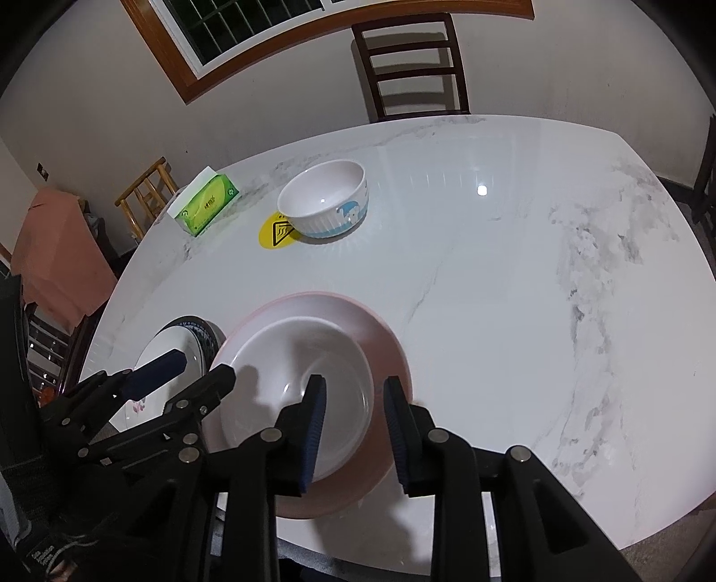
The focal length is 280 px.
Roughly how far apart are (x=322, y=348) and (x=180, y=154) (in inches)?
62.02

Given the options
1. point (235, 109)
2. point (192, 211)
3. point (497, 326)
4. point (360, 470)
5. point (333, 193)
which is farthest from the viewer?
point (235, 109)

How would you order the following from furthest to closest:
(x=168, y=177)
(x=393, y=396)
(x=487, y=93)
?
(x=168, y=177)
(x=487, y=93)
(x=393, y=396)

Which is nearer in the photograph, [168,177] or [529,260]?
[529,260]

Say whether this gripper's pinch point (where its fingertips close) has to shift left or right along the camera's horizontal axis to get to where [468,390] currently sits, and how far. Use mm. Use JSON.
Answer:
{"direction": "right", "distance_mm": 93}

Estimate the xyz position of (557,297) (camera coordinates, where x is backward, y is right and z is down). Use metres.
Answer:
(-0.213, 0.198, -0.011)

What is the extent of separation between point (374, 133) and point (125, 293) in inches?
27.07

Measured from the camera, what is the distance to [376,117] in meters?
0.960

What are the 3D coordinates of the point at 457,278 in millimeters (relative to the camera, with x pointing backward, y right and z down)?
(-259, 103, -31)

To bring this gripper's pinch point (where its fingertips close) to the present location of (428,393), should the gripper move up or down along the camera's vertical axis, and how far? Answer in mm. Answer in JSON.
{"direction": "down", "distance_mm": 33}

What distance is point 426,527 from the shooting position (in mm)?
157

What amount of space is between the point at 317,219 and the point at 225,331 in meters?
0.179

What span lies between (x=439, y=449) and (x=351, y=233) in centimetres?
30.1

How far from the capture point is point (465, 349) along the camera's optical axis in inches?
8.77

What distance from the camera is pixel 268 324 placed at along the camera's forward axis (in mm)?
204

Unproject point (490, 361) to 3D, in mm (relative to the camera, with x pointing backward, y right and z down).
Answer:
(-210, 116, 44)

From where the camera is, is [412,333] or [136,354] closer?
[412,333]

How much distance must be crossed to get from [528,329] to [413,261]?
13.8cm

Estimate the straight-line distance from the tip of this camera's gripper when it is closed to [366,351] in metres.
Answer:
0.039

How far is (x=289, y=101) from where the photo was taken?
906 millimetres

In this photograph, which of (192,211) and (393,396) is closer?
(393,396)

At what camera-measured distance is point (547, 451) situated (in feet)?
0.510

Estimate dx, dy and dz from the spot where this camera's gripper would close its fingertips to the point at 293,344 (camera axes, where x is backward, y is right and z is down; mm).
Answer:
(-80, -48, -10)

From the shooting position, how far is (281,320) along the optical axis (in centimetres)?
20.2

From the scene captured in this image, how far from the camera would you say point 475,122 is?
0.412 meters

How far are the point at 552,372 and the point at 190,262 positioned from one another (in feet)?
1.820

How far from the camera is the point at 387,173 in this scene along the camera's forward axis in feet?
1.264
